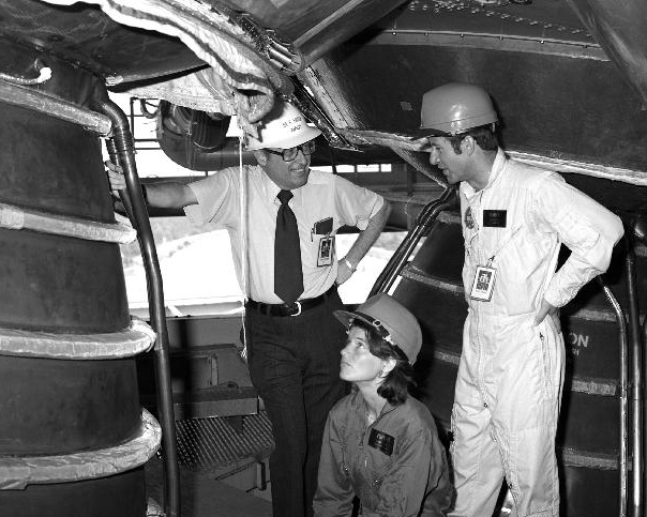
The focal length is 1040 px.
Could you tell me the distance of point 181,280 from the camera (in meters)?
19.2

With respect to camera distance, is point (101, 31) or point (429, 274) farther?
point (429, 274)

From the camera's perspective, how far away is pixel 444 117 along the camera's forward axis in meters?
3.82

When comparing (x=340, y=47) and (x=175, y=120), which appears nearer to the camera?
(x=340, y=47)

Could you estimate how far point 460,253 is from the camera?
4954mm

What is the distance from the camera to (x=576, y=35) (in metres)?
3.49

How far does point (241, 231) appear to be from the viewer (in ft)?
14.9

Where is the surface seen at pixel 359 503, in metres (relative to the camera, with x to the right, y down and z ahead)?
(0.15, 1.01, 4.28)

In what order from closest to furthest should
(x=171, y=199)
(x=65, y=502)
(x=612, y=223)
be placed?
(x=65, y=502) → (x=612, y=223) → (x=171, y=199)

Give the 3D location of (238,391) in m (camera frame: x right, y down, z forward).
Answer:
(-0.50, 0.78, 6.09)

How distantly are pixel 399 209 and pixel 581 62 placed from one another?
4.15m

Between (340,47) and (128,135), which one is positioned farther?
(340,47)

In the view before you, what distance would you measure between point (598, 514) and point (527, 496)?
3.10 feet

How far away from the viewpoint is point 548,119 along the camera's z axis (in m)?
3.87

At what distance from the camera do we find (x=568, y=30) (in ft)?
11.4

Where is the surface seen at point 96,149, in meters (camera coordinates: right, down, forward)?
(-0.50, -0.24, 2.30)

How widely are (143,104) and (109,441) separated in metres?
4.94

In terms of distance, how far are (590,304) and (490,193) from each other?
3.51 feet

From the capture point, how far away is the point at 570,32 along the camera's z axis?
348cm

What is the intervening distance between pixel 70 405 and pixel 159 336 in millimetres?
442

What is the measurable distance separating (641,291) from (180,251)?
17353 mm

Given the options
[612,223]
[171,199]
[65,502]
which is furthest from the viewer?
[171,199]

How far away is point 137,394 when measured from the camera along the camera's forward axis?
2373mm
